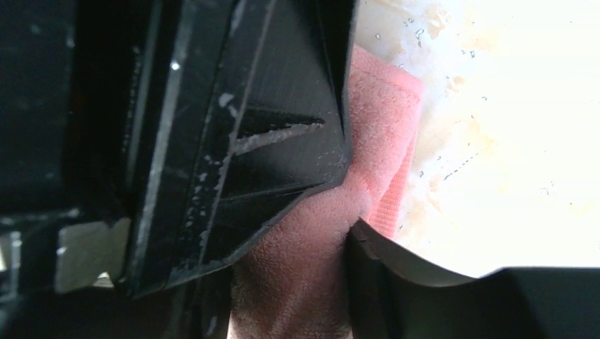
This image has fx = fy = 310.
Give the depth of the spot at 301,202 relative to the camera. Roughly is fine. The camera is separated from the spot at 301,202 by 11 centimetres.
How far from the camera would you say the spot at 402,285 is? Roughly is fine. The estimated depth of the spot at 402,285 from the camera is 6 centimetres.
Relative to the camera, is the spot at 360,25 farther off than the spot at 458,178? no
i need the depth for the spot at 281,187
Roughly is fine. The spot at 281,187 is at a depth of 8 centimetres.
